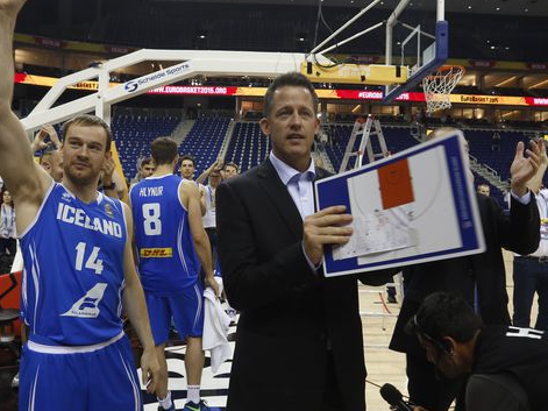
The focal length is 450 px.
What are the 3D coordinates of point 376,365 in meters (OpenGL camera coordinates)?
(1.03, -1.60, -4.44)

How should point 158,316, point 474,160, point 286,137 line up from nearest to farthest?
point 286,137 → point 158,316 → point 474,160

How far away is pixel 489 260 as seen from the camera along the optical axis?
2251mm

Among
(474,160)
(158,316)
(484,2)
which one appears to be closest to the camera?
(158,316)

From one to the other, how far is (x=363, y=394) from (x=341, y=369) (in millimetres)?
168

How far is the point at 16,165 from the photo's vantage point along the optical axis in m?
1.68

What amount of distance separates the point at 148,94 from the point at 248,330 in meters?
31.4

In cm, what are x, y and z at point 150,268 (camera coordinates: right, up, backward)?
(-97, -50, -353)

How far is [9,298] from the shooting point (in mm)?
4748

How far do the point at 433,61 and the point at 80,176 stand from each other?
4.34 m

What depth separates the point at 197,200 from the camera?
3.66 metres

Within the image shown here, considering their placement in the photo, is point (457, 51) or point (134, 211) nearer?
point (134, 211)

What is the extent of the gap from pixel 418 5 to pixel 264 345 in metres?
6.07

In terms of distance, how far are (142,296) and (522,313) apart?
3.45 metres

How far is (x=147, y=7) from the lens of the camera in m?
31.4

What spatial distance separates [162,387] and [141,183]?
77.2 inches

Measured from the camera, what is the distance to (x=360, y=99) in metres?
27.9

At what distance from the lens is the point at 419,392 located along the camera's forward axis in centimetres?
221

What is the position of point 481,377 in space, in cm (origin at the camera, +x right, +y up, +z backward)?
(70, -58, -149)

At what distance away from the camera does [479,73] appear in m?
31.0

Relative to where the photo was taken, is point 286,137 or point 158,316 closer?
point 286,137

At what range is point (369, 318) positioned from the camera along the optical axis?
6.16 metres

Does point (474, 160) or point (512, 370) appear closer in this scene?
point (512, 370)
